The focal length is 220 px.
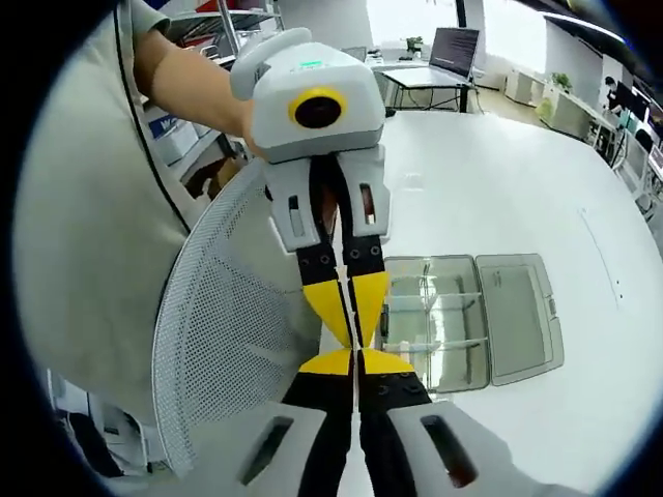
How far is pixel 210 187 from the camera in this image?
1.303m

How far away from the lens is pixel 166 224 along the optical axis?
0.615 ft

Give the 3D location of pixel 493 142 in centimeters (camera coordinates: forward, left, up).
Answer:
(46.9, -42.1, 31.6)

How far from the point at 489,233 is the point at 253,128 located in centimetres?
36.0

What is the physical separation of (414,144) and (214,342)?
0.575 metres

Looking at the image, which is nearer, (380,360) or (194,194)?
(380,360)

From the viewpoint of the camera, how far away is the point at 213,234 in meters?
0.222

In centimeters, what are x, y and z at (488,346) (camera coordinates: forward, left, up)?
(18.2, -15.0, -10.1)

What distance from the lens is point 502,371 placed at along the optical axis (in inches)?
6.63

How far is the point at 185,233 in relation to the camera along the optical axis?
21.4cm

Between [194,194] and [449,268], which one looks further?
[194,194]

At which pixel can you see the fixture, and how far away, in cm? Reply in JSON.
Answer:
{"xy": [466, 316], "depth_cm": 24.4}

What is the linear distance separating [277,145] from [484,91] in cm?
500.4

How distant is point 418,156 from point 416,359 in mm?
426

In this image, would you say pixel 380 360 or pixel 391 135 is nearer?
pixel 380 360

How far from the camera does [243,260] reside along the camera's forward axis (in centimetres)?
25.9

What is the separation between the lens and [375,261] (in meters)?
0.128

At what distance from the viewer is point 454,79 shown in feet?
1.846
